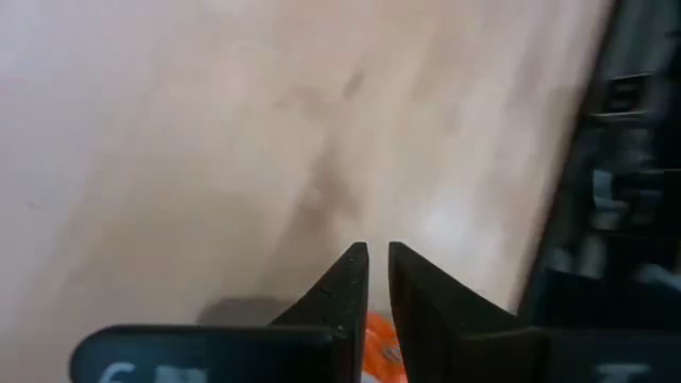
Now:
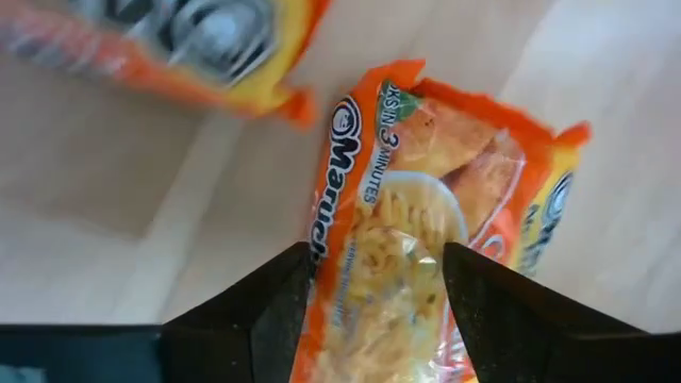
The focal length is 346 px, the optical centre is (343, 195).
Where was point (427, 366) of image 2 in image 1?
out of view
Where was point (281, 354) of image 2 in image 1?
on the gripper
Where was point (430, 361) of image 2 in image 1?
out of view
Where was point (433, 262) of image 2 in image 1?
out of view
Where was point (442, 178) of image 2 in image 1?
out of view
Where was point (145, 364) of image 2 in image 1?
on the gripper
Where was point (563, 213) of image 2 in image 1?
out of view
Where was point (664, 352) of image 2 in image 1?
on the gripper
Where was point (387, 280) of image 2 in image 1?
out of view
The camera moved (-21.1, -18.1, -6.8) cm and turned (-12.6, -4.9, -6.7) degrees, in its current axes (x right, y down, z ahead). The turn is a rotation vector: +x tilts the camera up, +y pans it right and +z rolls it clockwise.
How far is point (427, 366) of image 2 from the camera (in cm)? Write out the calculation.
In image 1: out of view, so can't triangulate
Depth by eye ≈ 12.7 cm
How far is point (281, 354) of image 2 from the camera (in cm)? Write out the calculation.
In image 1: it moves with the camera, so can't triangulate
Depth by eye ≈ 7.6 cm
